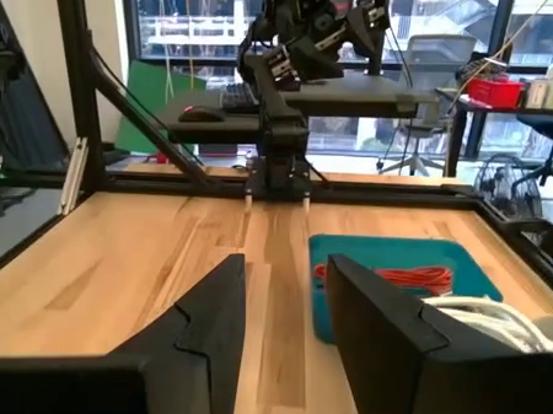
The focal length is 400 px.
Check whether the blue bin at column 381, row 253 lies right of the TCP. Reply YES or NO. YES
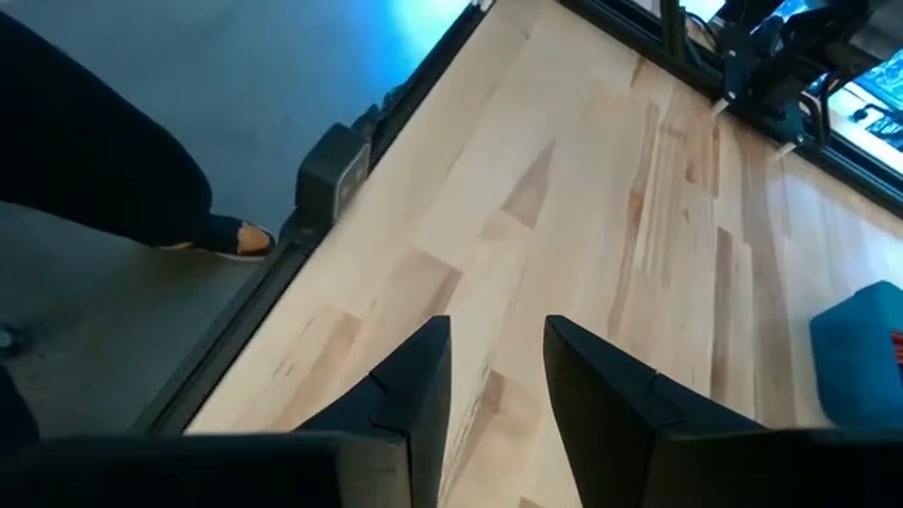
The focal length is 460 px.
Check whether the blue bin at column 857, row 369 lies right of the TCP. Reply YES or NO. YES
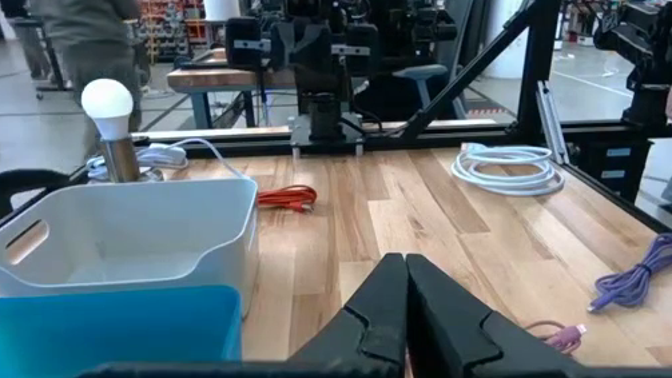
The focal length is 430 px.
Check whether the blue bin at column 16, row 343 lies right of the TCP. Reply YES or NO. NO
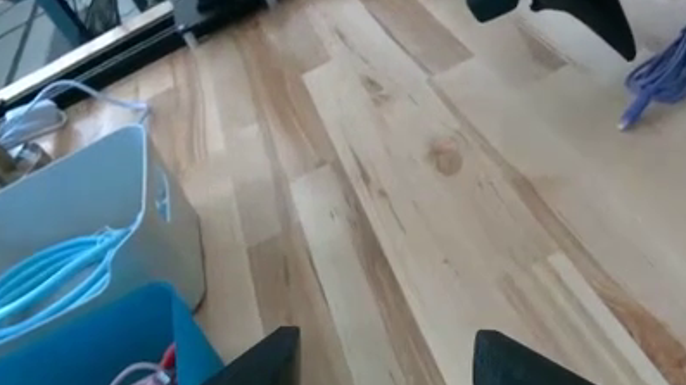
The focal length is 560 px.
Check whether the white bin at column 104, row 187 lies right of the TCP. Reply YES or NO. NO
